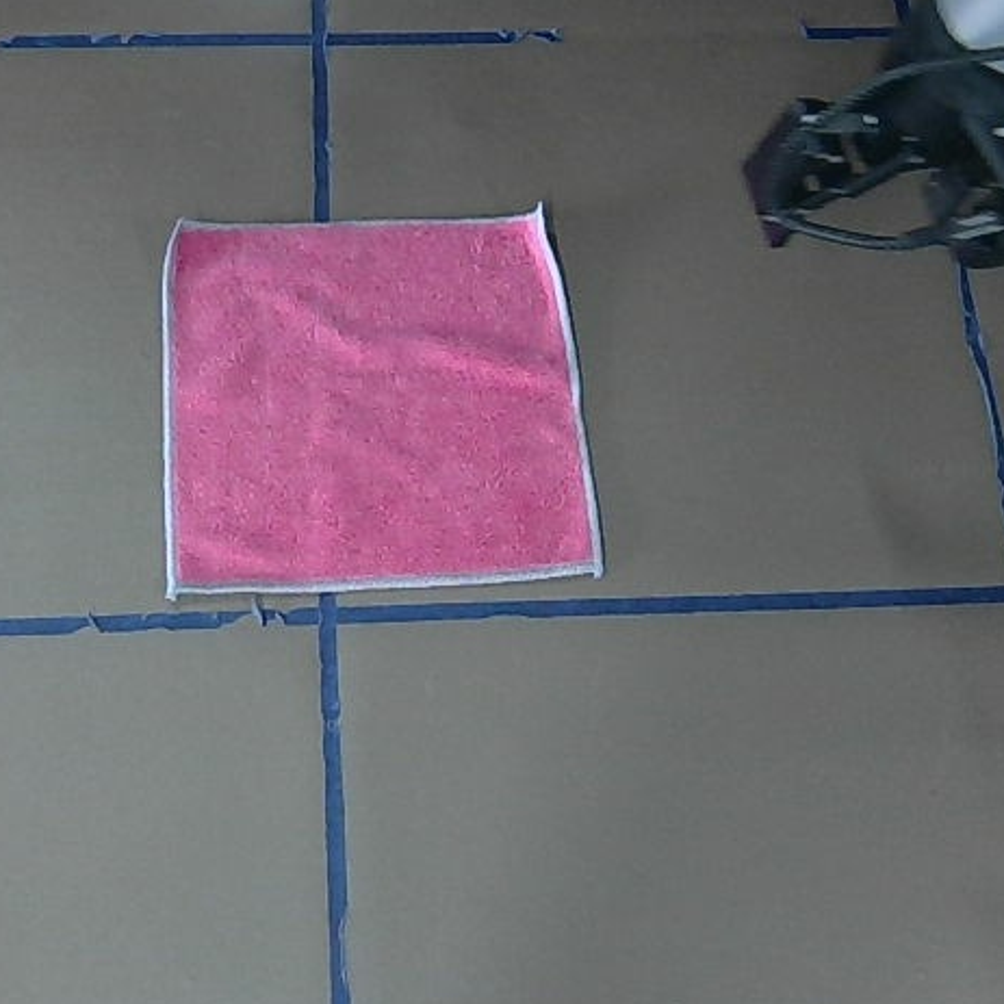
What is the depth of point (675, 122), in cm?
98.1
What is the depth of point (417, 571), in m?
0.843
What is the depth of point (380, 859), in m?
0.781
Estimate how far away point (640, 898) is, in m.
0.779
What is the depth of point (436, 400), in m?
0.887
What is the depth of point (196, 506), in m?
0.853
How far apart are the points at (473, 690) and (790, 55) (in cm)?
49.2
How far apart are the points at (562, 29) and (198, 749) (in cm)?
53.2
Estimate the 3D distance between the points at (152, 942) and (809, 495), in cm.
44.3
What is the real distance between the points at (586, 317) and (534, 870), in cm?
33.1
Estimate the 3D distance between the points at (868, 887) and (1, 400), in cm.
55.6
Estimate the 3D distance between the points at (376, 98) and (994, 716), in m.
0.533
